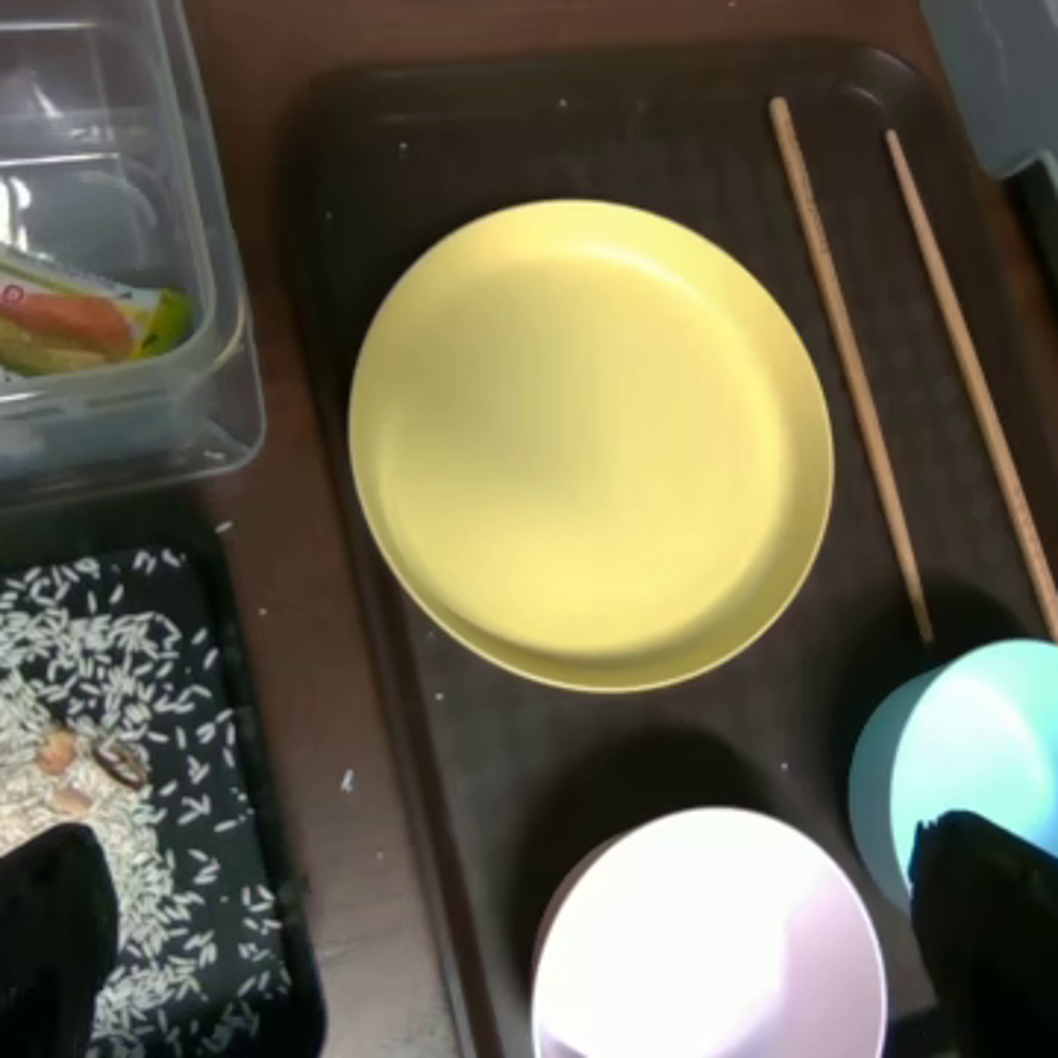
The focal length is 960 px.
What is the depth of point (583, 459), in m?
0.364
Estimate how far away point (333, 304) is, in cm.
35.4
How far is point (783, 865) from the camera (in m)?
0.323
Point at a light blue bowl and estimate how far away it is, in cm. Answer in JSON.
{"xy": [1009, 736], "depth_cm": 37.9}
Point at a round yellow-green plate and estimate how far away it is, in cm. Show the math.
Position in the image: (592, 424)
Opposite edges: (592, 204), (592, 689)
Span in pixels = 689 − 204 = 485 px
True span ≈ 18.2 cm
Depth = focal length × true span / span in pixels = 960 × 18.2 / 485 = 36.0 cm
